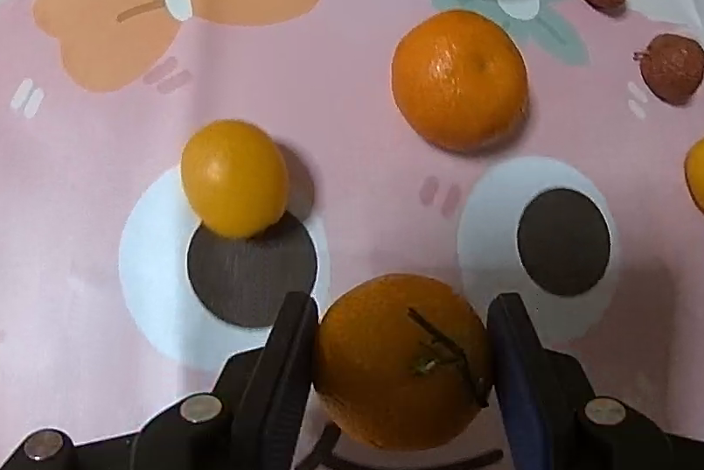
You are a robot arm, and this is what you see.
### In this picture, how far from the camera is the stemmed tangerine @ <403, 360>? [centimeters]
10.2 cm

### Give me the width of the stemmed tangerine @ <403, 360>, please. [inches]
1.4 in

